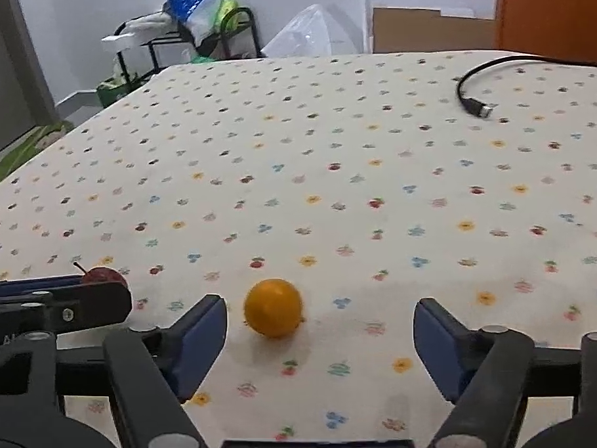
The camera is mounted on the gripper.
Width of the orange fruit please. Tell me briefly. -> Best guess: 2.5cm.
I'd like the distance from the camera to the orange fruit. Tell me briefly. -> About 19.2cm from the camera.
